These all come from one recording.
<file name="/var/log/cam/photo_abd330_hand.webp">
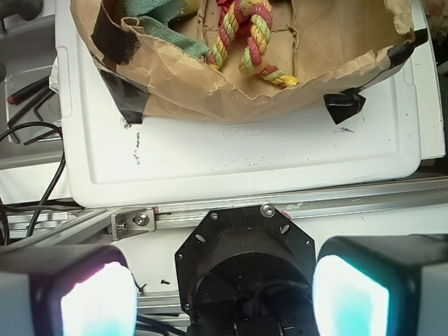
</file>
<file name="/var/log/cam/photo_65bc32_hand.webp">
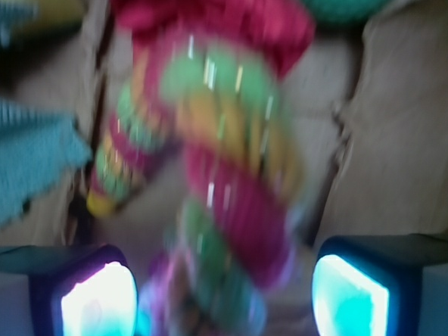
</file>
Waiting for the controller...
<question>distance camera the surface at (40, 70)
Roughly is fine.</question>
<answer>9 centimetres</answer>
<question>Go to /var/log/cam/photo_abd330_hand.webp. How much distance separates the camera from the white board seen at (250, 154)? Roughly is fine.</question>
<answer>29 centimetres</answer>
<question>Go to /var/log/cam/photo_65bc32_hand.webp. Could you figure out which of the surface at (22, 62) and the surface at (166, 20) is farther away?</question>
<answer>the surface at (22, 62)</answer>
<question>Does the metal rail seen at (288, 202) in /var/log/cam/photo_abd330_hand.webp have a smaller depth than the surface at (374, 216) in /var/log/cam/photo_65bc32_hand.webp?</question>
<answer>nope</answer>
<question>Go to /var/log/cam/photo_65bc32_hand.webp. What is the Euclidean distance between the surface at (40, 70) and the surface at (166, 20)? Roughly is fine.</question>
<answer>7 centimetres</answer>
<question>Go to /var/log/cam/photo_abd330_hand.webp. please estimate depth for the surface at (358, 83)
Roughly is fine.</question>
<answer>17 centimetres</answer>
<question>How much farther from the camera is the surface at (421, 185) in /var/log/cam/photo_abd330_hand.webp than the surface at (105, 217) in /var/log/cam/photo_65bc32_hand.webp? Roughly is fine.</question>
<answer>19 centimetres</answer>
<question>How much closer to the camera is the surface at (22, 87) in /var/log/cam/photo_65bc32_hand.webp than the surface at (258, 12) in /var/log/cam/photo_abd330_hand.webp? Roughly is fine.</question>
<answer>11 centimetres</answer>
